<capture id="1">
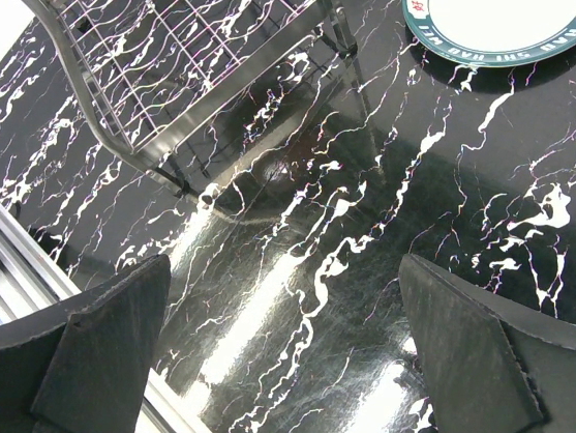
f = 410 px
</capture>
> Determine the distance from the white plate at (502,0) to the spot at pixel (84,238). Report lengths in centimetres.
55.7
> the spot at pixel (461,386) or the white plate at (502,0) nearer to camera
spot at pixel (461,386)
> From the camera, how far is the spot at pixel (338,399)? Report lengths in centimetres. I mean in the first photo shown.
36.4
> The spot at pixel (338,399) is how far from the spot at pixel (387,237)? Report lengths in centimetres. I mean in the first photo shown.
15.4
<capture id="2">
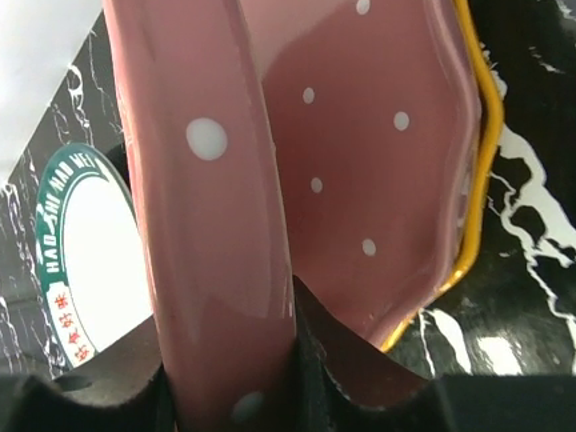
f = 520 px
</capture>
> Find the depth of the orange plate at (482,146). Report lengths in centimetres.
16.6
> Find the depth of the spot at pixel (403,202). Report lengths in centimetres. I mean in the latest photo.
17.8
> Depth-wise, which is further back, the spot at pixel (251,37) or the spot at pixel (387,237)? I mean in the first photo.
spot at pixel (251,37)
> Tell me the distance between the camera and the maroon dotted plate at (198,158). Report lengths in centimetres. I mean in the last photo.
8.0
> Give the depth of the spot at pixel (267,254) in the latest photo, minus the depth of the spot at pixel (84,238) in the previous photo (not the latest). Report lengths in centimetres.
-43.2
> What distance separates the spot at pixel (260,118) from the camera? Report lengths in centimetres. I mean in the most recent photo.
8.7
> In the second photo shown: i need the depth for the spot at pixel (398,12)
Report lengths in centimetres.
16.5
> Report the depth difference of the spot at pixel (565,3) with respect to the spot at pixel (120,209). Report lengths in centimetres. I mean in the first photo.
-12.3
